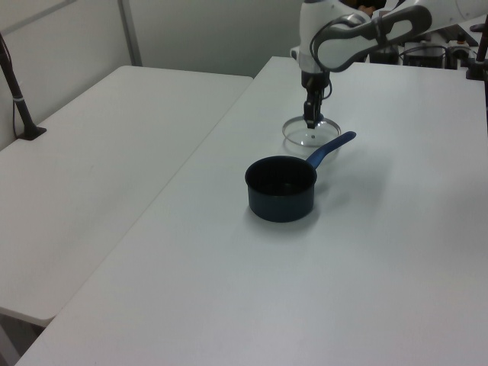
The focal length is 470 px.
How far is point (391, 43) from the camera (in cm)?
97.6
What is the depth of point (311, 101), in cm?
123.0
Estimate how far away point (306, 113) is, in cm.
125.0
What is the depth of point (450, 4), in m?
0.912
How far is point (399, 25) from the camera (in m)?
0.947
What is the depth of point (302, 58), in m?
1.182
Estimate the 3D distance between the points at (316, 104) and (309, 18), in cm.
24.2
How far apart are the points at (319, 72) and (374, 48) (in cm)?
20.9
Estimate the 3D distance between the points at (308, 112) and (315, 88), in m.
0.067
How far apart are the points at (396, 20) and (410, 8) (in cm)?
3.4
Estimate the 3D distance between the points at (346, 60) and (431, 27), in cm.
18.1
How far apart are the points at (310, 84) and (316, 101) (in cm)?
5.8
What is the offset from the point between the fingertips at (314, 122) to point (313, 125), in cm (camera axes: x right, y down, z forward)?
-1.1, 1.4, -4.2
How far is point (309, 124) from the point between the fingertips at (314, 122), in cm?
4.6
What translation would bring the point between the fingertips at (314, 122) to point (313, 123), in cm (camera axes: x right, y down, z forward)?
-1.1, 0.8, -4.7
